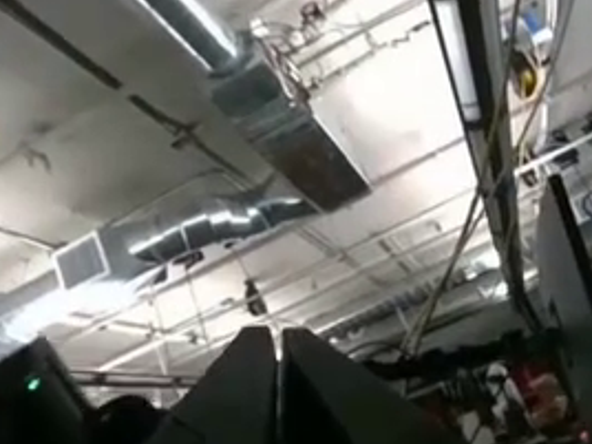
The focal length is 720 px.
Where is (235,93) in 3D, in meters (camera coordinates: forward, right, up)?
(2.839, -0.249, 0.507)

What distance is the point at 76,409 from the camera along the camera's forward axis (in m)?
0.358

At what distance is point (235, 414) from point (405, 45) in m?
3.406

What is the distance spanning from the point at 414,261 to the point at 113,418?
524.7 cm

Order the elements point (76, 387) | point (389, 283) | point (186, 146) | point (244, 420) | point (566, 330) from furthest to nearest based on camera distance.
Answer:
1. point (389, 283)
2. point (186, 146)
3. point (566, 330)
4. point (76, 387)
5. point (244, 420)

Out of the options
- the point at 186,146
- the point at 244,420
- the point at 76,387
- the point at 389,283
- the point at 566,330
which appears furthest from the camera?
the point at 389,283

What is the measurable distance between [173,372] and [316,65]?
9.225 feet

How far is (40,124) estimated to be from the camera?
119.45 inches

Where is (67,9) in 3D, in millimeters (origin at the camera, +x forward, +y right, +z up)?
(2548, -840, 777)

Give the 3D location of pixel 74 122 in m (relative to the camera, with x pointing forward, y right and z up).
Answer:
(3.109, -0.994, 0.443)

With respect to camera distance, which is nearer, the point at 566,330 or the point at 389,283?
the point at 566,330

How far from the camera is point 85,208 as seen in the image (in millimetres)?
3758

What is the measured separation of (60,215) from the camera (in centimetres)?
371.1

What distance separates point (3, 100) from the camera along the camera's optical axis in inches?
110.42

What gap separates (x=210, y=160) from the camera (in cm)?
381.8

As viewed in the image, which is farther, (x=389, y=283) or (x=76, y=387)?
(x=389, y=283)

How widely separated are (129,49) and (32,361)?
8.794 feet

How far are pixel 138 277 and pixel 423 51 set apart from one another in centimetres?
192.6

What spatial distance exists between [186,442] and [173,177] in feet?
12.601

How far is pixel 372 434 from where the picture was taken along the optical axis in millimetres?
72

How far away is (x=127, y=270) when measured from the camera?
3934 mm

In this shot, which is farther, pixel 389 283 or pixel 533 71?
pixel 389 283

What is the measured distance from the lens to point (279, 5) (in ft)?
9.316
